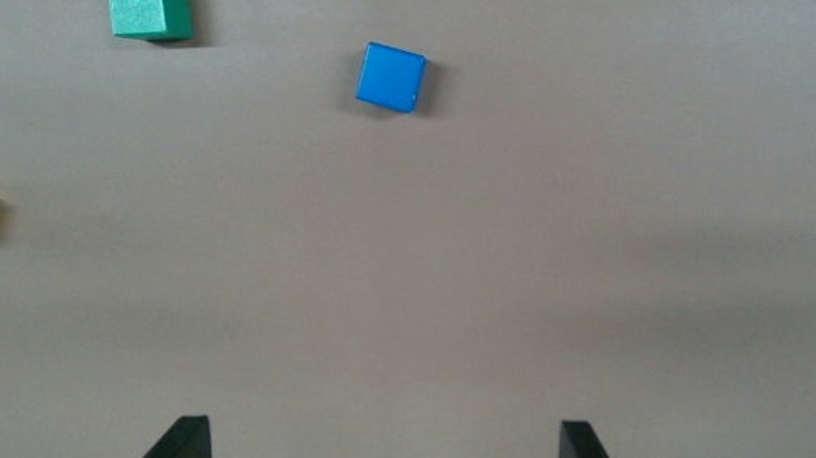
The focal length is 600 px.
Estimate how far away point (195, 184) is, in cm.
58.7
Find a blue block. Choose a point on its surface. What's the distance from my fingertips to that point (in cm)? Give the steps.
Where the fingertips would meet: pixel (391, 435), depth ≈ 16.4 cm
Blue block: pixel (390, 78), depth ≈ 48.6 cm
Forward = object depth - fingertip depth = 48.6 - 16.4 = 32.2 cm
Right of the fingertips ≈ -2.2 cm
Down from the fingertips ≈ -17.5 cm
Distance = √(forward² + right² + down²) = √(32.2² + (-2.2)² + (-17.5)²) = 36.7 cm
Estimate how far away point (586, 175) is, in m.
0.56
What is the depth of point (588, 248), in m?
0.58
